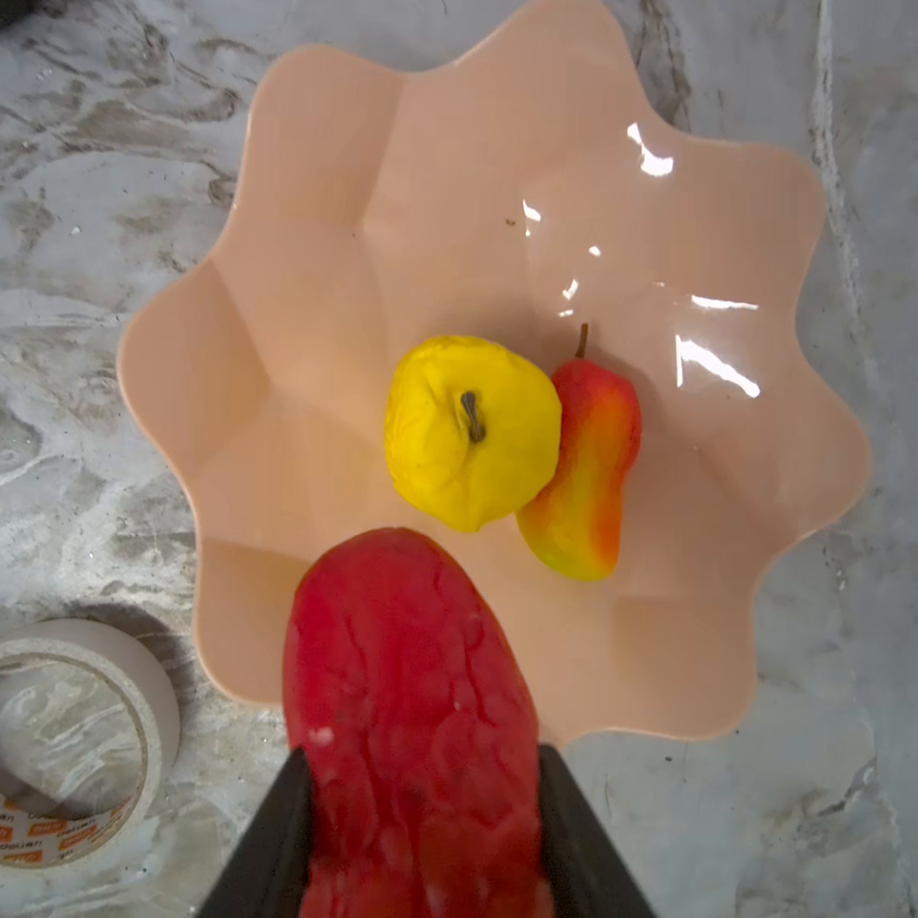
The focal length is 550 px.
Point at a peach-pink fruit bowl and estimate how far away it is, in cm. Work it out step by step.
Location: (417, 197)
Endpoints: (158, 449), (796, 334)
Size in pixels = √((796 - 158)² + (449 - 334)²) = 648 px
Real size ≈ 23.1 cm
Distance from the camera = focal length · real size / size in pixels = 550 · 23.1 / 648 = 19.6 cm
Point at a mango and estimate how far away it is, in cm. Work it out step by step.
Location: (583, 472)
Endpoints: (558, 571), (608, 369)
Size in pixels = √((608 - 558)² + (571 - 369)²) = 208 px
Real size ≈ 7.6 cm
Distance from the camera = focal length · real size / size in pixels = 550 · 7.6 / 208 = 20.1 cm
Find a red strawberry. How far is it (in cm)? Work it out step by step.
Location: (417, 699)
Endpoints: (306, 752), (537, 737)
Size in pixels = √((537 - 306)² + (752 - 737)²) = 231 px
Real size ≈ 3.5 cm
Distance from the camera = focal length · real size / size in pixels = 550 · 3.5 / 231 = 8.3 cm
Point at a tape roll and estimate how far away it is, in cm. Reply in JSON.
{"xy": [48, 739], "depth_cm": 23.2}
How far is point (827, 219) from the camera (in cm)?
26.0
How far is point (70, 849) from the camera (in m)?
0.216
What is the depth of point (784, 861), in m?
0.275
